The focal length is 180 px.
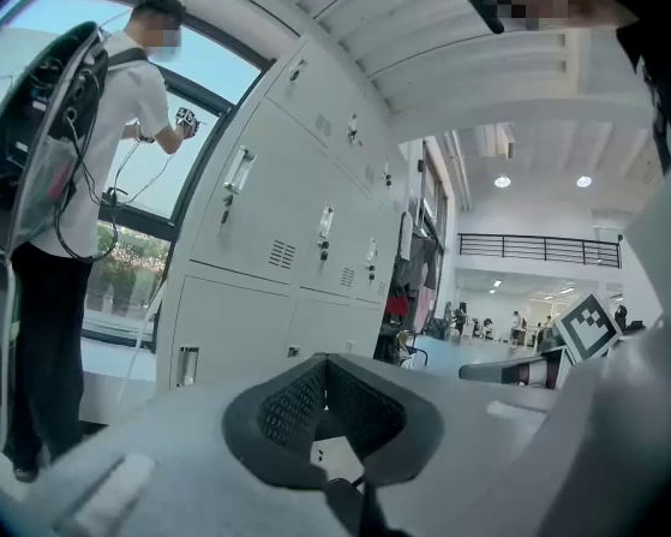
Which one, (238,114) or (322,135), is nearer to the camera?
(238,114)

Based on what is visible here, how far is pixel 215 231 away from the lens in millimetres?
318

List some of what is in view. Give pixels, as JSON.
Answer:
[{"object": "person", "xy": [120, 97]}]

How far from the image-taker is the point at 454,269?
19.131 feet

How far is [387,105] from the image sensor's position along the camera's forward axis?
4.885ft

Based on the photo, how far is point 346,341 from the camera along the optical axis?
699mm

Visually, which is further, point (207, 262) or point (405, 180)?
point (405, 180)

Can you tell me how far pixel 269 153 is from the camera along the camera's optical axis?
379 millimetres

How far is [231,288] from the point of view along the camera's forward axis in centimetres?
35.5

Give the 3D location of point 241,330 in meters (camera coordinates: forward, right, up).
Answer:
(0.381, -0.217, -0.148)

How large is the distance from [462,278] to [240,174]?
7651 millimetres

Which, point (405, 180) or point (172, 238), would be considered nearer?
point (172, 238)

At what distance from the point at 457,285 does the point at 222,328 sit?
304.83 inches

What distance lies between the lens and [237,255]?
1.175 feet

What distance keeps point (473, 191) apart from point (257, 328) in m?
7.844

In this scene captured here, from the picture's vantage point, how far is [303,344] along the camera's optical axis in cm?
52.9

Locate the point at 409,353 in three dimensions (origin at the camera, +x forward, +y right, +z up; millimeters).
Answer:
(1798, 806, -916)

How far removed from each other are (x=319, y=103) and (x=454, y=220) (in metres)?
6.413
